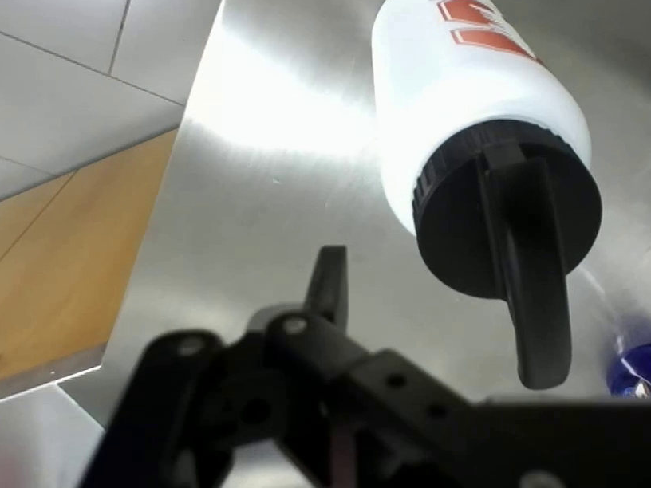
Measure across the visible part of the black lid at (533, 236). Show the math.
Real span ≈ 6.5 cm
Edge pixels: (465, 293), (596, 185)
Span in pixels = √((596 - 465)² + (293 - 185)²) = 170 px
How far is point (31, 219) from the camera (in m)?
1.150
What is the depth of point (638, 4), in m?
0.422
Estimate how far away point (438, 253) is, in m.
0.224
